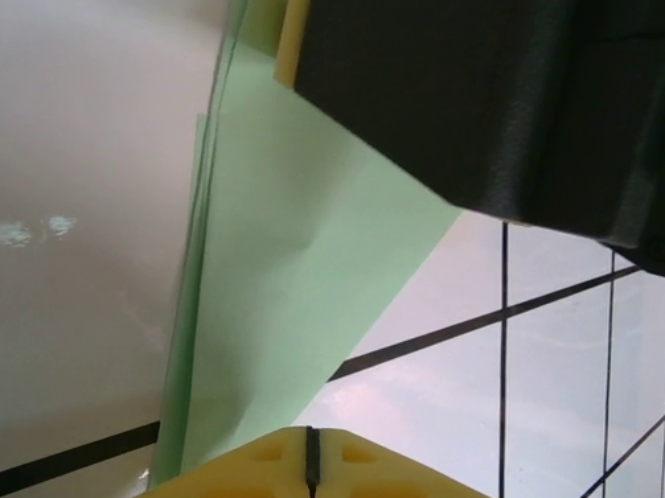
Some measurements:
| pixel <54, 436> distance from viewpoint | 82 mm |
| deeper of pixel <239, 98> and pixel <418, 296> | pixel <418, 296> |
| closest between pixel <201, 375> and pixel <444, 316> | pixel <201, 375> |
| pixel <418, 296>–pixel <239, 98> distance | 74 mm |
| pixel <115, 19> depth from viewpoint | 86 mm |
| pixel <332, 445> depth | 82 mm |
